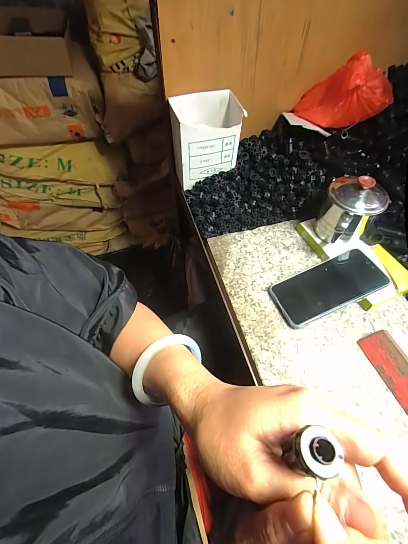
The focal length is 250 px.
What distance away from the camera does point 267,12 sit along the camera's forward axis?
0.390 metres

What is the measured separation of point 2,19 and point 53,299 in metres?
1.224

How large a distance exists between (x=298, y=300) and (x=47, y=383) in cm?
31.5

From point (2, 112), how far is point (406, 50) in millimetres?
1011

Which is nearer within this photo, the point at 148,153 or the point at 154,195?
the point at 148,153

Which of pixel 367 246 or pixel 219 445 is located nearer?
pixel 219 445

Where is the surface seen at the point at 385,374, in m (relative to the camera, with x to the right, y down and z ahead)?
(0.229, 0.129, 0.321)

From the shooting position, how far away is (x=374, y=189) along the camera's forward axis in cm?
36.1

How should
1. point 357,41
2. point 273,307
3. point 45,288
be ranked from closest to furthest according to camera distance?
point 45,288
point 273,307
point 357,41

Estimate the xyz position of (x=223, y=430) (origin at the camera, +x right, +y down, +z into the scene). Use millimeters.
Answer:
(11, 88, 141)

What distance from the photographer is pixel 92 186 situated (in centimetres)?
101.5

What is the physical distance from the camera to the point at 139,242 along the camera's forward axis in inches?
52.65

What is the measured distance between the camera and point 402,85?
0.527m

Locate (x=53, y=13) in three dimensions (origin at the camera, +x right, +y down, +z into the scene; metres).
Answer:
(-0.492, -0.845, 0.823)

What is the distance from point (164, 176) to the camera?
105.0cm

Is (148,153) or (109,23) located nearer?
(109,23)

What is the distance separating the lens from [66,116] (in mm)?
790

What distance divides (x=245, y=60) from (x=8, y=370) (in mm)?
547

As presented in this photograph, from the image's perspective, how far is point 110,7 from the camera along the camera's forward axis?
0.673m

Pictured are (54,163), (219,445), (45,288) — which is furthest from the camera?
(54,163)

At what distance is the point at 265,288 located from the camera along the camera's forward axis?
0.398 meters

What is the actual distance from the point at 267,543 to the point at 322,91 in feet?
2.022

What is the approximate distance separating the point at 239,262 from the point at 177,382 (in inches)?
10.64
